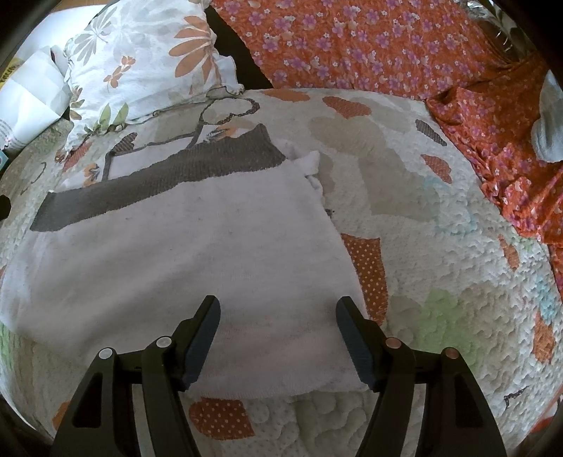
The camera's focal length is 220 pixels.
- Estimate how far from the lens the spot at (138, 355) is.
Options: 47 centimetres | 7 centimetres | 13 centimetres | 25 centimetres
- 7 centimetres
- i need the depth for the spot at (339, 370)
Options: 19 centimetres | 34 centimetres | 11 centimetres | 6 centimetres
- 11 centimetres
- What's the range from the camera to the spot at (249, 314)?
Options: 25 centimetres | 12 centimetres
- 12 centimetres
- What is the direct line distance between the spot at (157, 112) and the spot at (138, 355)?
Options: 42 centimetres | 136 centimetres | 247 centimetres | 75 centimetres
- 42 centimetres
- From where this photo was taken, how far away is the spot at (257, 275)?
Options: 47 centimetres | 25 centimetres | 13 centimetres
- 13 centimetres
